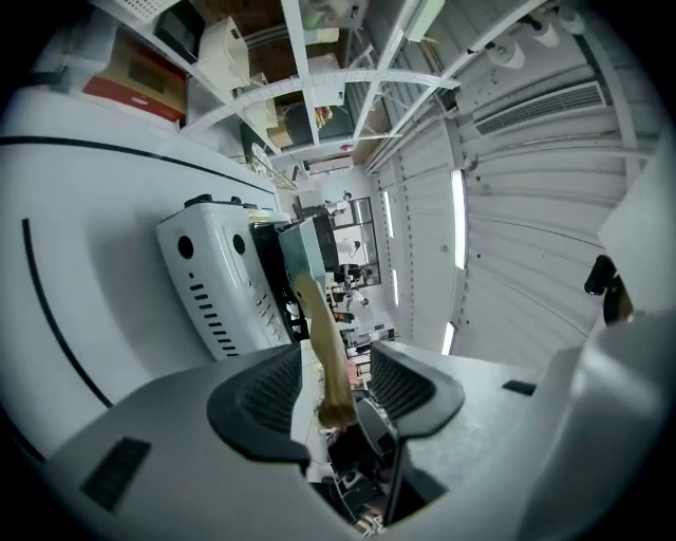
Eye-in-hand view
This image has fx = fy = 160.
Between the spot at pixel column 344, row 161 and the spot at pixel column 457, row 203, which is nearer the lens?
The spot at pixel column 457, row 203.

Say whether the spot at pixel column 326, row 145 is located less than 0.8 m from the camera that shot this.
No.

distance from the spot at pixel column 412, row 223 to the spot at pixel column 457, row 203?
2.07 m.

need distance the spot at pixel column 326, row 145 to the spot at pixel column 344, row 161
2.57 m.

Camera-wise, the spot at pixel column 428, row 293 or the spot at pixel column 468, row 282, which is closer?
The spot at pixel column 468, row 282.

